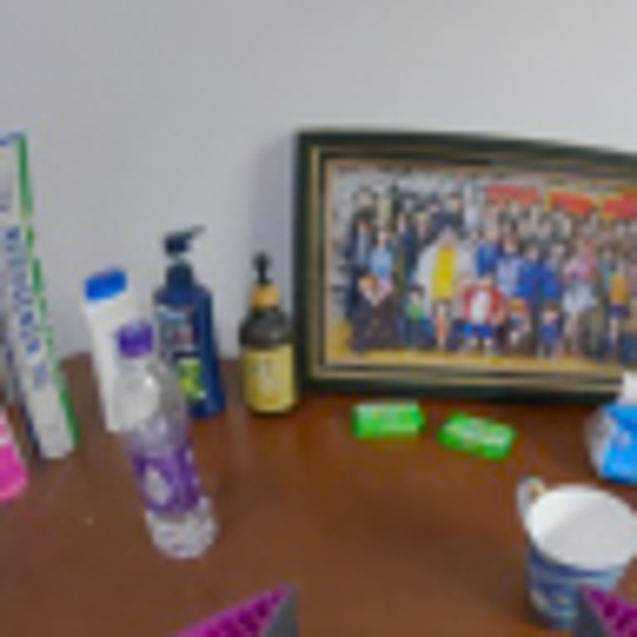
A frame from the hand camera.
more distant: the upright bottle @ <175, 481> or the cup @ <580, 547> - The upright bottle
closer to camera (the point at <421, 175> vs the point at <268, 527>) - The point at <268, 527>
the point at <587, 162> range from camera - 64.2 centimetres
